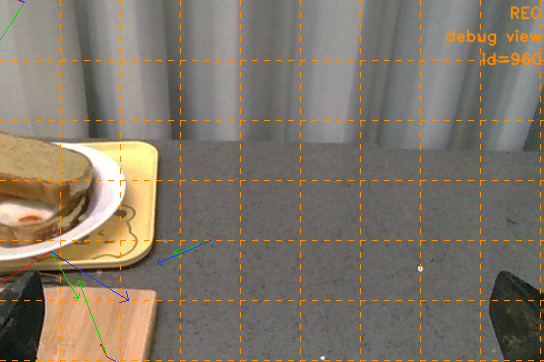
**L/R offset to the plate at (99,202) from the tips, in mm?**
118 to the left

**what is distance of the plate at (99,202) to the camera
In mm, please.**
529

